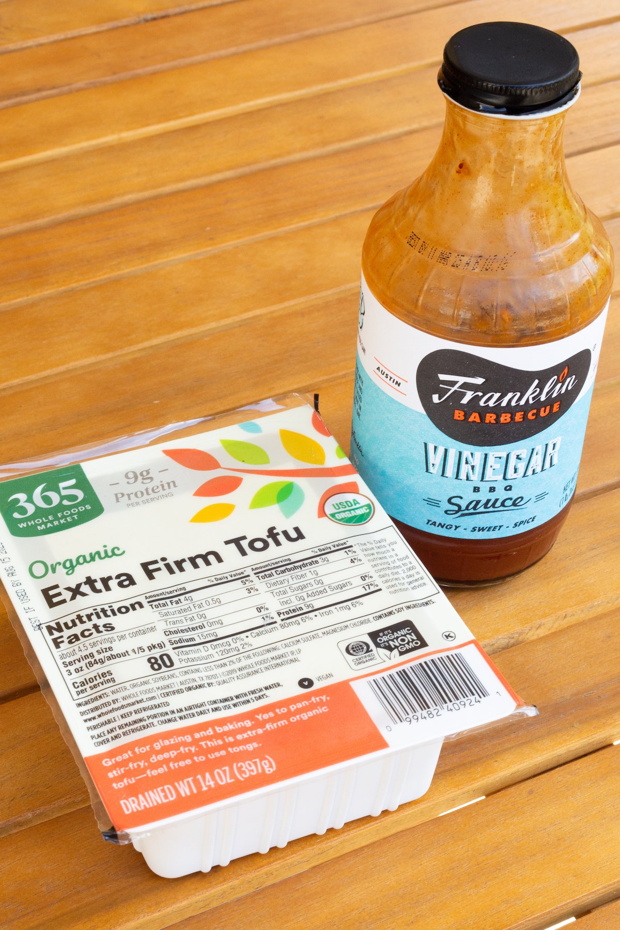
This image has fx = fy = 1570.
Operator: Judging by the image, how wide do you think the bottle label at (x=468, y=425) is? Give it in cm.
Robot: 7.7 cm.
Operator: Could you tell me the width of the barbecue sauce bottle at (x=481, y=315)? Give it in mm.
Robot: 78 mm.
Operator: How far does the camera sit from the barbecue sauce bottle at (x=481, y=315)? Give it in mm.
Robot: 494 mm.
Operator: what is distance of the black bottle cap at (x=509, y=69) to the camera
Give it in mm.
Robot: 459 mm.
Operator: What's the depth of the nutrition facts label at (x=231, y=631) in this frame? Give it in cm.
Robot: 50.3 cm.
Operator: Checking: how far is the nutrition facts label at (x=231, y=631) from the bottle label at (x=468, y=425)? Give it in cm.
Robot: 10.1 cm.
